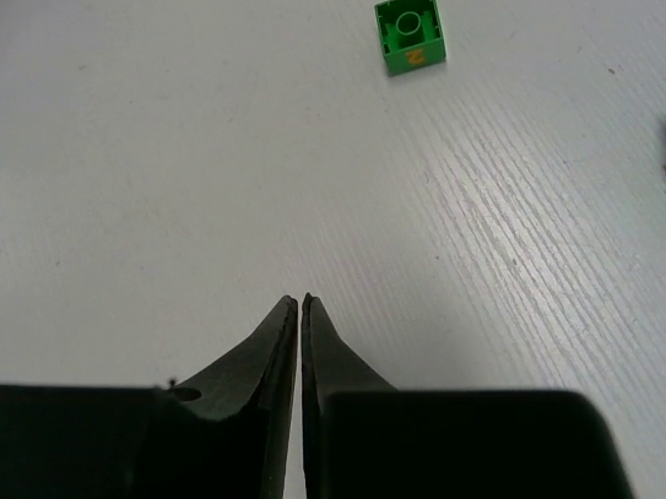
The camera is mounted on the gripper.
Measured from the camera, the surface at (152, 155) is 318 millimetres away.
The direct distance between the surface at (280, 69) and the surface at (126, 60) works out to 122 millimetres.
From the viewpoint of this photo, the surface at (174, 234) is 304 millimetres away.
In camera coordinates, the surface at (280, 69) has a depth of 298 millimetres.
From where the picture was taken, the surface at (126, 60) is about 337 millimetres away.
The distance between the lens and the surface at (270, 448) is 69 millimetres.
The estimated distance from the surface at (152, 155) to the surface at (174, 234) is 59 millimetres.
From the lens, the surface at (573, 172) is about 239 millimetres away.
